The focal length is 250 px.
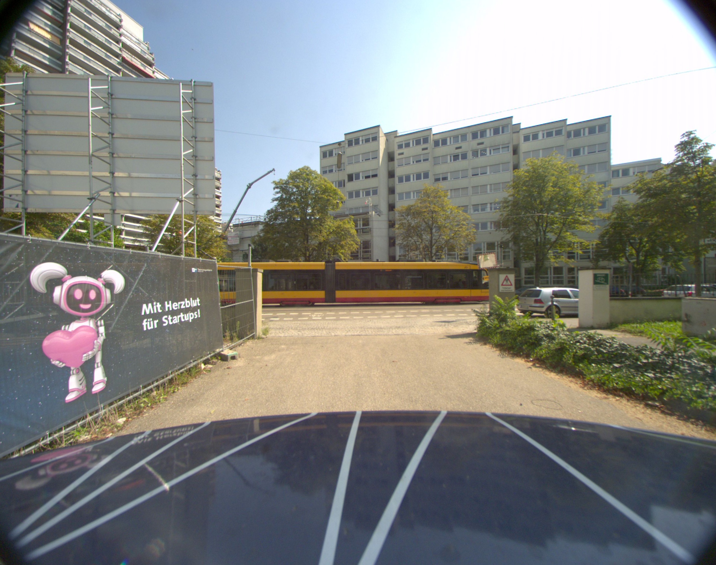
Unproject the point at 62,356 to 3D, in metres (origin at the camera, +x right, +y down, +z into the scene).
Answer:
(-2.87, 0.69, 2.43)

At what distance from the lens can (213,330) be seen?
4.92 meters

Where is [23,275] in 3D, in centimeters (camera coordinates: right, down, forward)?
(-293, -8, 220)

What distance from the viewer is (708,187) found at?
12.0 meters

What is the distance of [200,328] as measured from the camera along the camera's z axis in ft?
14.9

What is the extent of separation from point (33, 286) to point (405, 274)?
20.4 metres

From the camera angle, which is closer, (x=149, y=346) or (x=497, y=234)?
(x=149, y=346)

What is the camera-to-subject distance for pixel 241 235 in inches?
1628

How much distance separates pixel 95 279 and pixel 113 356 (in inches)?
35.8

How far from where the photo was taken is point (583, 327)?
789 centimetres

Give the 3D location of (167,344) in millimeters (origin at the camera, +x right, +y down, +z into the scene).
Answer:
(-2862, 886, 3750)

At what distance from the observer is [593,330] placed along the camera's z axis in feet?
24.8

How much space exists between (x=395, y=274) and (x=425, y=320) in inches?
295

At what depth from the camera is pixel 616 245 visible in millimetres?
29683

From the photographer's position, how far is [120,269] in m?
3.06

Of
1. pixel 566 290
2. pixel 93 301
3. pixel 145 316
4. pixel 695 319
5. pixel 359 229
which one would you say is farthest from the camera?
pixel 359 229

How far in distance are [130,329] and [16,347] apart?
1.09 meters

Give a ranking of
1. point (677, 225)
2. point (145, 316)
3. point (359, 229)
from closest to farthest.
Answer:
point (145, 316)
point (677, 225)
point (359, 229)

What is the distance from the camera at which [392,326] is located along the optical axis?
34.1 feet

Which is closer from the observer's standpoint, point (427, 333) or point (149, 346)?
point (149, 346)

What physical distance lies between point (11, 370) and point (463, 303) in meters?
21.1

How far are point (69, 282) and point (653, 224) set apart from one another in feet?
70.8

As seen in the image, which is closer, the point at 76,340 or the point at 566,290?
the point at 76,340
